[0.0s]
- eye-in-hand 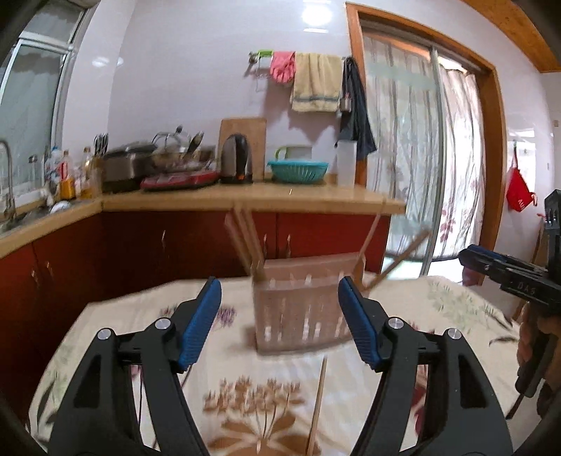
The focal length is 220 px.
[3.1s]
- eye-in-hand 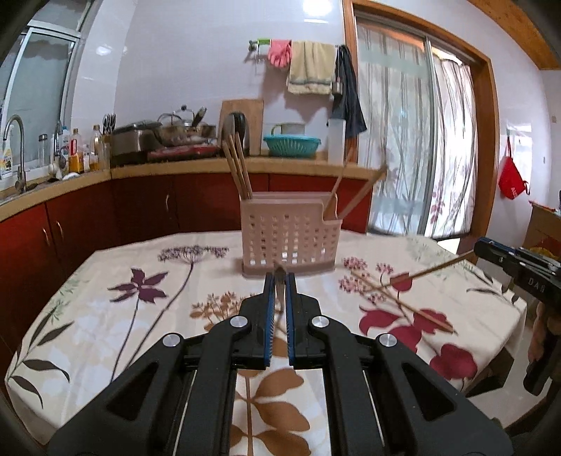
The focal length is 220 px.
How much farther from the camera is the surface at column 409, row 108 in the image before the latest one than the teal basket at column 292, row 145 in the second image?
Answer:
21.0cm.
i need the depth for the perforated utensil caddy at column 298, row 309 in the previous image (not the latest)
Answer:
27.8cm.
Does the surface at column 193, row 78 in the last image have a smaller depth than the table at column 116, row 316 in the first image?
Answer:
No.
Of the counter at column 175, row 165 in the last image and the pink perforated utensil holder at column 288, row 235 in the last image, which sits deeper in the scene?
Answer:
The counter.
